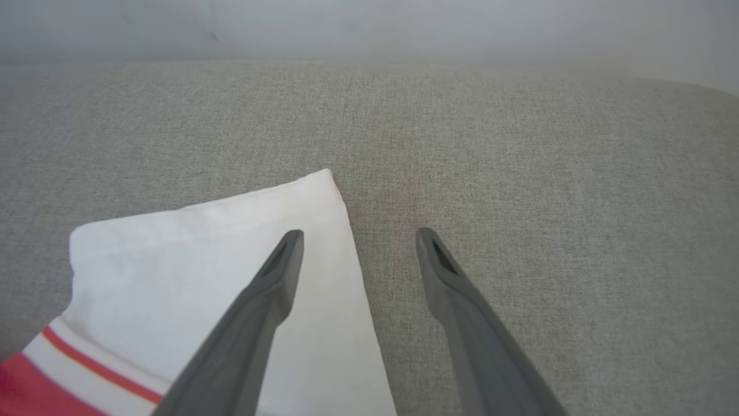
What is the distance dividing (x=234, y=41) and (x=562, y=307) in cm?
38.1

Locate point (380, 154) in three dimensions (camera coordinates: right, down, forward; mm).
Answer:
(6, -39, 148)

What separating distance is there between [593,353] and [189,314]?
6.89 inches

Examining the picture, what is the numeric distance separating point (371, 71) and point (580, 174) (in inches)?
5.13

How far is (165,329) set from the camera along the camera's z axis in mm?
122

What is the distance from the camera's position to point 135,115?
6.44 inches

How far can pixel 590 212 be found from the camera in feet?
0.441

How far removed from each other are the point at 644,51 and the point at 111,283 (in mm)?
466

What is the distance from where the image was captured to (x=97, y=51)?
1.060ft

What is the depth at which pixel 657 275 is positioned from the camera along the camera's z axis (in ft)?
0.407

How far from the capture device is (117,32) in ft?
0.978

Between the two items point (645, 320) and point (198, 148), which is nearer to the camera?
point (645, 320)

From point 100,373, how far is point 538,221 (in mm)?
207

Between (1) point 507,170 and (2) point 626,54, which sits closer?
(1) point 507,170

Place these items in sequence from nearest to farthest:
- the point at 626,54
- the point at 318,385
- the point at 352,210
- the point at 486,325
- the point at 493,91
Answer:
1. the point at 486,325
2. the point at 318,385
3. the point at 352,210
4. the point at 493,91
5. the point at 626,54

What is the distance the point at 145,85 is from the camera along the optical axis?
0.568 feet

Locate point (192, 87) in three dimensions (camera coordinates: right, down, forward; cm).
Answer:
(-10.9, -8.7, 17.0)

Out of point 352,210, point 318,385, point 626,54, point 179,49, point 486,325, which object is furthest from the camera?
point 179,49

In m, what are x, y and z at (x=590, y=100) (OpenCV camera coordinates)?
(0.129, -0.076, 0.160)

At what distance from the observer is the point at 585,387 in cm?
11.0

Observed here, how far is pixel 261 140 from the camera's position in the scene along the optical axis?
153 millimetres

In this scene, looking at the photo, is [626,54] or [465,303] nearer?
[465,303]

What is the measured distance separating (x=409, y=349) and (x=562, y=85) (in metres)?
0.175
